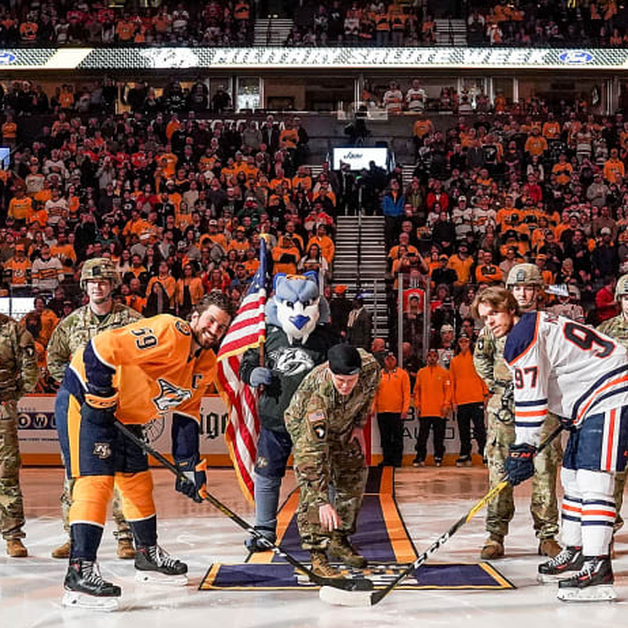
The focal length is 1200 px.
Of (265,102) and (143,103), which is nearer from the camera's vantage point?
(143,103)

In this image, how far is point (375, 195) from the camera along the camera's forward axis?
1011 inches

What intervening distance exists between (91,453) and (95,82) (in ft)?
108

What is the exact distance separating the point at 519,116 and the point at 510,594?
24.5 metres

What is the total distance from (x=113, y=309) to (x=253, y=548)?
223 centimetres

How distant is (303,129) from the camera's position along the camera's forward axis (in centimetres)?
2976

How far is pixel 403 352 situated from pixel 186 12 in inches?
870

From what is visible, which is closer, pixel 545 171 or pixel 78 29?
pixel 545 171

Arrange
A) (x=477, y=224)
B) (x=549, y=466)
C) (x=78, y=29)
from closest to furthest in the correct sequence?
(x=549, y=466), (x=477, y=224), (x=78, y=29)

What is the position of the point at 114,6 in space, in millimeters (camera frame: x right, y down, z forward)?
(-6619, -10238, 40173)

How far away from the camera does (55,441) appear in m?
17.4

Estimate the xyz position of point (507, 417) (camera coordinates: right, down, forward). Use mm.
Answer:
(1487, 798, 9172)

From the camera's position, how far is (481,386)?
17314mm

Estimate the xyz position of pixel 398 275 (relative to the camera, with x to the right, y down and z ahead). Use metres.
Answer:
(1.34, -0.61, 18.93)

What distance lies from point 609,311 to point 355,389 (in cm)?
1123

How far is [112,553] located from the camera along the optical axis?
31.6 ft

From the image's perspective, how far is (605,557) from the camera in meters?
7.60

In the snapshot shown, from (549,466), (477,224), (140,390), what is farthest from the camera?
(477,224)

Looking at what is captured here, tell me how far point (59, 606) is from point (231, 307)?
218 cm

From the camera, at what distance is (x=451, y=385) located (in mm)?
17574

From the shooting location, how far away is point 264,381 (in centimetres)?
899

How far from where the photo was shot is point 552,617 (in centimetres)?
710
